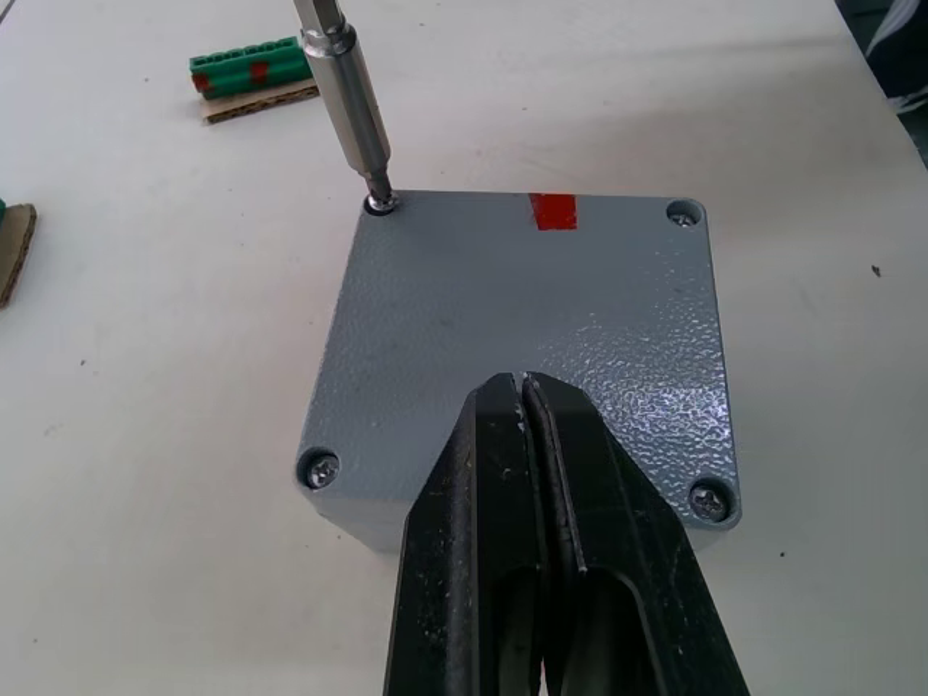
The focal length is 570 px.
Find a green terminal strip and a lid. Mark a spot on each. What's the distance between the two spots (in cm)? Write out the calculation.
Green terminal strip: at (251, 64), depth ≈ 22.5 cm
Lid: at (538, 312), depth ≈ 11.2 cm
Gap across the image ≈ 14.5 cm
Depth gap = 22.5 − 11.2 = 11.3 cm
Total distance = √(gap across the image² + depth gap²) = √(14.5² + 11.3²) = 18.4 cm
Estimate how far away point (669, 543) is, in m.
0.061
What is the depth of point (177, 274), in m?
0.193
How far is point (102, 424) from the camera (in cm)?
16.6
